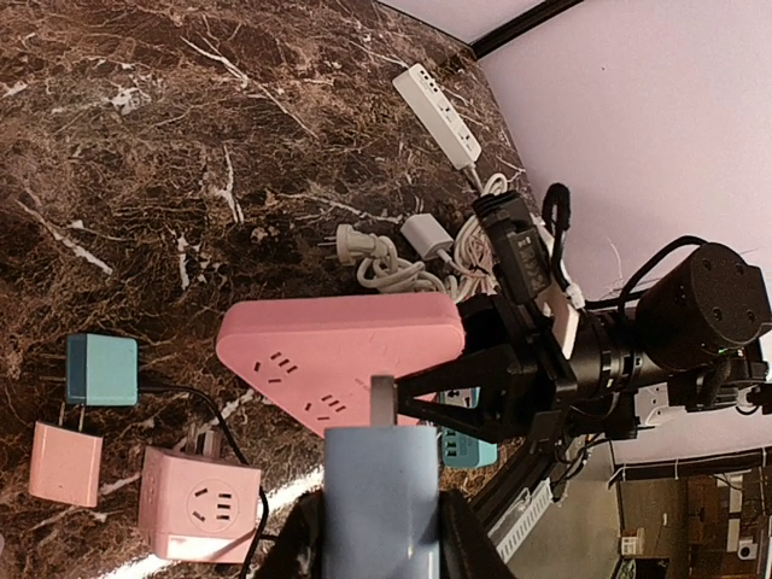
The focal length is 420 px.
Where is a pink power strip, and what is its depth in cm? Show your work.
Position in the image: (309, 355)
Edges: (233, 371), (450, 359)
Span in pixels = √((450 - 233)² + (371 - 359)²) = 217 px
Real span ≈ 12.0 cm
Depth = focal length · real span / span in pixels = 420 · 12.0 / 217 = 23.2 cm
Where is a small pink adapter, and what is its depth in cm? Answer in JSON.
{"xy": [199, 501], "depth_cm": 18.8}
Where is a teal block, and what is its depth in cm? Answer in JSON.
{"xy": [103, 362], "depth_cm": 19.7}
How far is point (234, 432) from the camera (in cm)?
27.0
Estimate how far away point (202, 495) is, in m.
0.19
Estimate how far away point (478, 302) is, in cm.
26.1
